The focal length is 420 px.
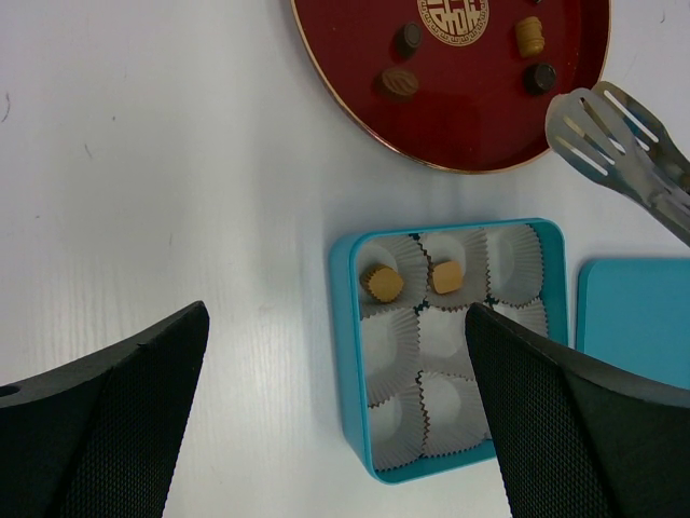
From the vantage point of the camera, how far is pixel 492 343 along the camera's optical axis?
0.411ft

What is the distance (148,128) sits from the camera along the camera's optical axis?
0.299 meters

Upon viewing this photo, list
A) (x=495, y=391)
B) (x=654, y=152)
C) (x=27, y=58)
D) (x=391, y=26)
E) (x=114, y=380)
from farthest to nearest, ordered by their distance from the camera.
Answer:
(x=391, y=26) > (x=27, y=58) > (x=654, y=152) > (x=495, y=391) > (x=114, y=380)

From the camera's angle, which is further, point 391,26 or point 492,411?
point 391,26

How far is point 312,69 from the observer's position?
331 millimetres

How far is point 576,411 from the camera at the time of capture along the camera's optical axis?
81mm

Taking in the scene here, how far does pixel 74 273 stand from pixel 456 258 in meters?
0.293

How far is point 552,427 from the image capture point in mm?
91

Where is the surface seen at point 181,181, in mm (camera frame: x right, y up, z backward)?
(-119, 58, -306)

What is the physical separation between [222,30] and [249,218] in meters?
0.140

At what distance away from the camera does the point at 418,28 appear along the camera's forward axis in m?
0.338

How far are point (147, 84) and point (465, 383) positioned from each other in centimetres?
34.2

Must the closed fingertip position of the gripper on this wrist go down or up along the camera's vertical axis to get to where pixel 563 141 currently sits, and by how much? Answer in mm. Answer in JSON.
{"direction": "up", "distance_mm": 93}

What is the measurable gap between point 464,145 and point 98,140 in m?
0.285

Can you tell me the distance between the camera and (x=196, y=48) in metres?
0.306

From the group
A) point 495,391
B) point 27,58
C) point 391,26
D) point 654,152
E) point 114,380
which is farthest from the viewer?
point 391,26

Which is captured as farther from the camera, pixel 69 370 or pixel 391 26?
pixel 391 26

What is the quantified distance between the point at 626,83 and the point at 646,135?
241 millimetres

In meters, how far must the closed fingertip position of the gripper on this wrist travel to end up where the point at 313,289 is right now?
0.190

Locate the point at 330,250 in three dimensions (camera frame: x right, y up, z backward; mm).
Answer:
(-12, 8, -340)

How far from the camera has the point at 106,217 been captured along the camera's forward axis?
293 mm

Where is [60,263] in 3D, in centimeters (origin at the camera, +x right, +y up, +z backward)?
(-19.4, -0.2, -28.5)

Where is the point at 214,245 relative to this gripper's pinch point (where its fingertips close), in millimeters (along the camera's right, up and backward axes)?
(-95, 30, -165)

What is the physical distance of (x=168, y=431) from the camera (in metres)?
0.115

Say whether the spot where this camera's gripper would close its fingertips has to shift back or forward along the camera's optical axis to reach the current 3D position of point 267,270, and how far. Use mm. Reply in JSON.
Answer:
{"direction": "forward", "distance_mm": 177}

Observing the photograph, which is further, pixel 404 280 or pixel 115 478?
pixel 404 280

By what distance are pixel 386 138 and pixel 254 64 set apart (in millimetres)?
116
